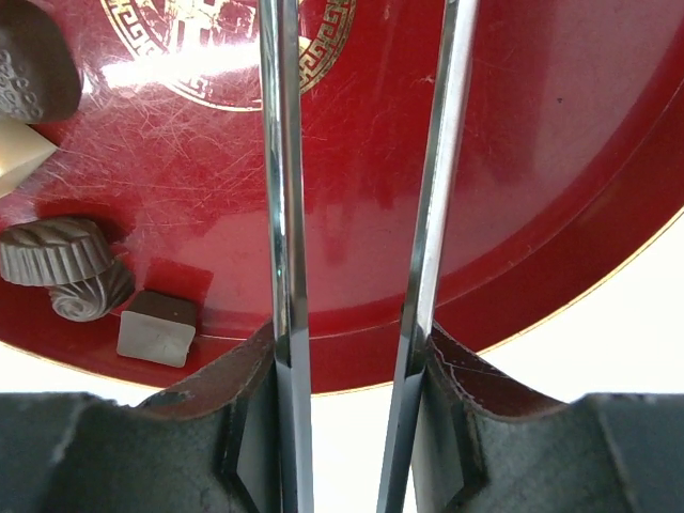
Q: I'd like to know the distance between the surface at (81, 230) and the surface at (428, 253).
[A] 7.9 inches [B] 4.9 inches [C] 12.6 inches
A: B
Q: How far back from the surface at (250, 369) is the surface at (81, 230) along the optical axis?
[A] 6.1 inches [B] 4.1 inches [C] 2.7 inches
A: C
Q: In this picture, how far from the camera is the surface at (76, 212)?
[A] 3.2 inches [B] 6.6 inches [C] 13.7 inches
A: B
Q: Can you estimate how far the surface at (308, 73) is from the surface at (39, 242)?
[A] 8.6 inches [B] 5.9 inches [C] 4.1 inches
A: C
